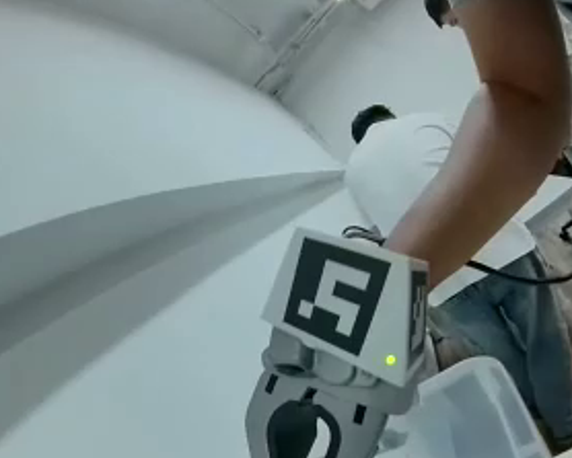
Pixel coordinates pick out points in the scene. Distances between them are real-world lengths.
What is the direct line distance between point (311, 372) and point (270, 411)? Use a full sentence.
The distance from point (311, 372) to point (270, 411) is 47 mm.
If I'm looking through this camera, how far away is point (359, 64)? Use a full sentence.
The estimated depth of point (359, 64) from the camera is 3695 mm.
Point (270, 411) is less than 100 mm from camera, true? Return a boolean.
false
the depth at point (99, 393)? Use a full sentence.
Point (99, 393) is at a depth of 360 mm.
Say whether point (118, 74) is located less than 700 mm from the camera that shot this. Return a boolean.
false
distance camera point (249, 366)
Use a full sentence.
Point (249, 366) lies at roughly 615 mm from the camera.
